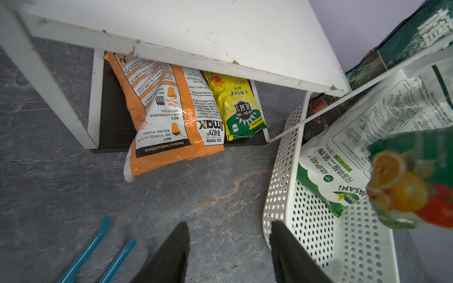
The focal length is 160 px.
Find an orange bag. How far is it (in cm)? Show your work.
Location: (172, 106)
Opposite edges: (130, 115), (214, 100)
Size in pixels = sqrt((214 - 130)^2 + (115 - 100)^2) = 85 px
True size: about 11.1 cm
Distance from the camera = focal length * true size / size in pixels = 160 * 11.1 / 85 = 20.9 cm
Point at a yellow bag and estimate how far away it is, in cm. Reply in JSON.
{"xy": [233, 94], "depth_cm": 29.0}
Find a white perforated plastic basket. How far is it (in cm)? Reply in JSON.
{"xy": [348, 244], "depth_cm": 31.9}
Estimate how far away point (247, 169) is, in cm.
29.8
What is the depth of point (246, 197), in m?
0.277
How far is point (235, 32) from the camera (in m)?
0.132
